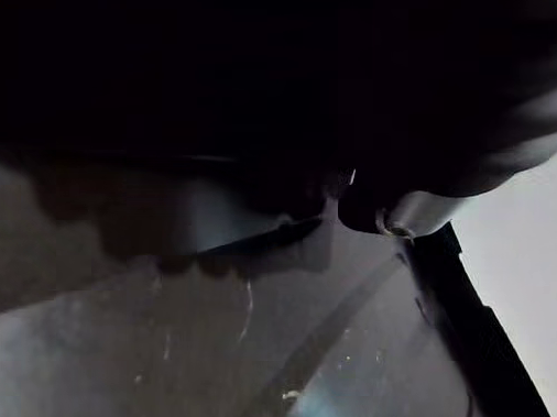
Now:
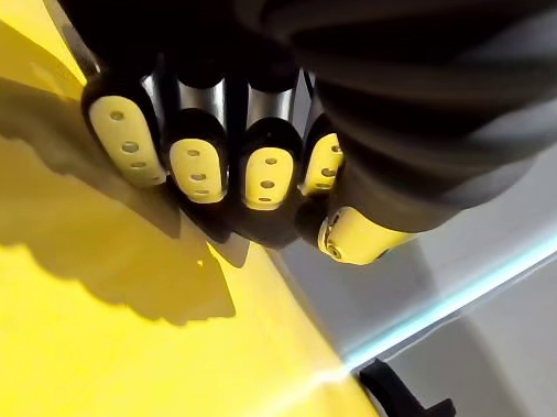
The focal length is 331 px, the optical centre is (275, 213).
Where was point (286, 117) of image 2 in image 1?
moved
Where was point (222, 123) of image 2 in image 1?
moved
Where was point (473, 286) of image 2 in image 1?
out of view
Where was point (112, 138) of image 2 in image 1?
moved
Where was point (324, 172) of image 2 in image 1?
moved
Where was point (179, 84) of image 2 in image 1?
moved
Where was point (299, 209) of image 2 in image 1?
moved
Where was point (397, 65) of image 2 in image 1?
moved
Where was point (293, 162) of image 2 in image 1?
moved
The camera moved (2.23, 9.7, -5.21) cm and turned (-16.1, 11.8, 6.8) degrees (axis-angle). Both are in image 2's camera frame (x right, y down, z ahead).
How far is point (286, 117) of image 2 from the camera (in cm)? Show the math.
Same point in image 1: it moved, so can't triangulate
Depth by eye ≈ 9.8 cm
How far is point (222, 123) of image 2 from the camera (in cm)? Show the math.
Same point in image 1: it moved, so can't triangulate
Depth by eye ≈ 8.6 cm
